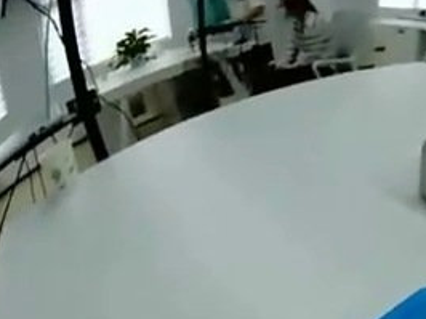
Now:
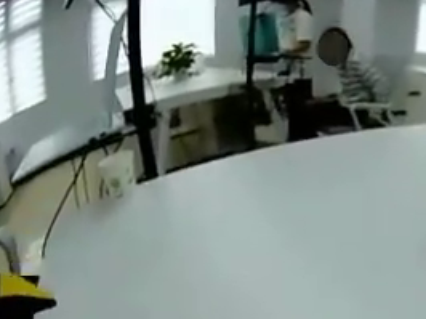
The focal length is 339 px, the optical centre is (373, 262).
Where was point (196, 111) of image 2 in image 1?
[158, 95]
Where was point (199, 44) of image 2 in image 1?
[153, 28]
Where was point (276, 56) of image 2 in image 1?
[228, 25]
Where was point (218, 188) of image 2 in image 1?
[161, 157]
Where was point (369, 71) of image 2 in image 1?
[330, 28]
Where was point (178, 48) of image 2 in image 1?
[132, 36]
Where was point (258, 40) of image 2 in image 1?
[208, 11]
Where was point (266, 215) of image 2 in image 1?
[207, 174]
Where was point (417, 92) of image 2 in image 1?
[383, 47]
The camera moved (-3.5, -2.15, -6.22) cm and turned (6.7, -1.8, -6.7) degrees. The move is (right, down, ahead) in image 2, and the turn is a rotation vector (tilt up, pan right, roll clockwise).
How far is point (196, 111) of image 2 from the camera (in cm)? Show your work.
Same point in image 1: (158, 95)
Lens distortion: too large to triangulate
Depth by eye ≈ 239.9 cm
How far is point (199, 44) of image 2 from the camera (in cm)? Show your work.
Same point in image 1: (153, 28)
Lens distortion: too large to triangulate
Depth by eye ≈ 299.6 cm
